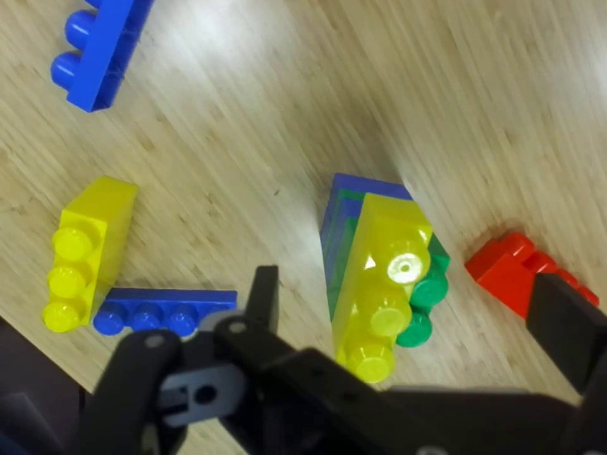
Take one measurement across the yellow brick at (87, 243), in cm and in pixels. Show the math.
Actual size ≈ 12.4 cm
Endpoints: (68, 330), (103, 176)
Apparent size = √((103 - 68)² + (330 - 176)²) = 158 px
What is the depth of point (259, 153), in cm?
38.7
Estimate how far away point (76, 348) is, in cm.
46.0
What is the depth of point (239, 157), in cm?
38.8
